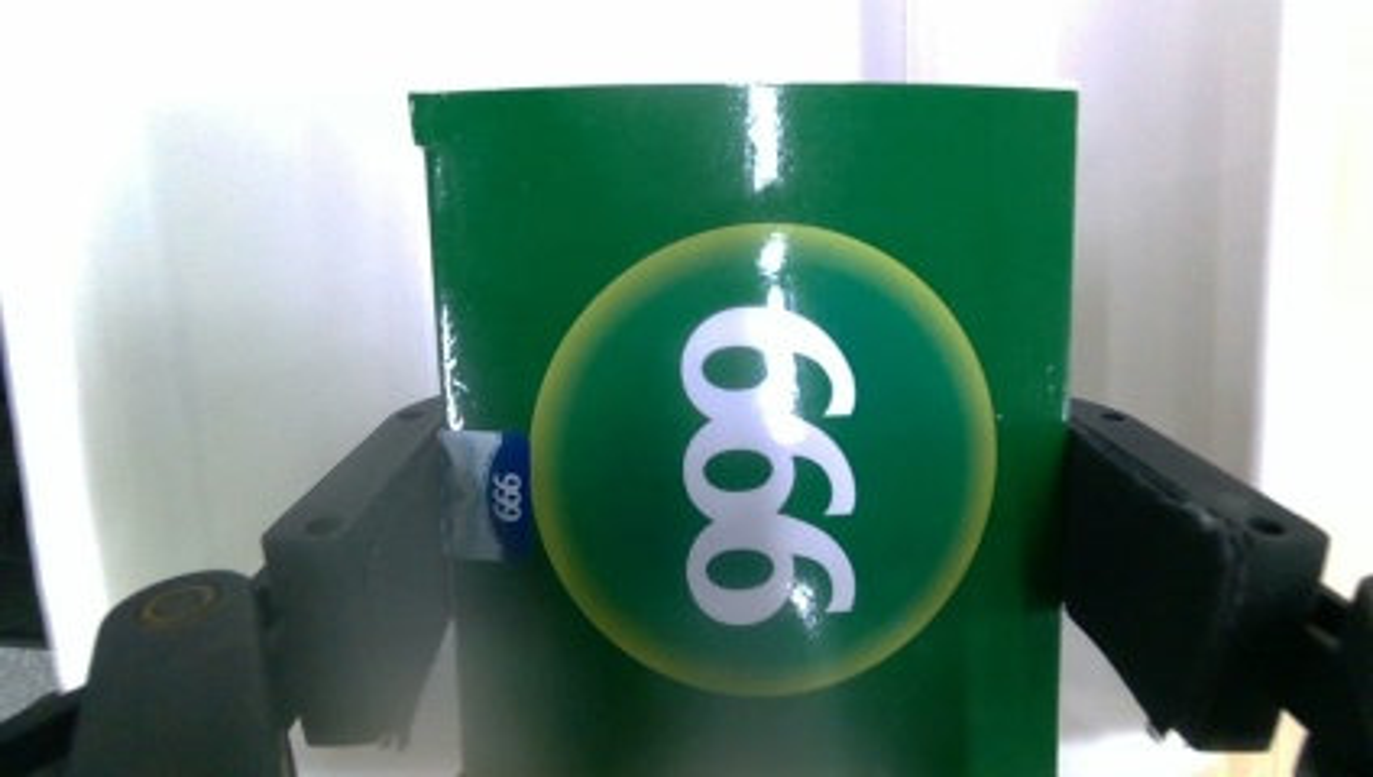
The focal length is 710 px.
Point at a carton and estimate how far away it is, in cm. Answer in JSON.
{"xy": [746, 244], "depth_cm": 7.4}
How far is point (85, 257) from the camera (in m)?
0.224
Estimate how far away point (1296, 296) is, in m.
0.226
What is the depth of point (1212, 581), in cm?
6.4
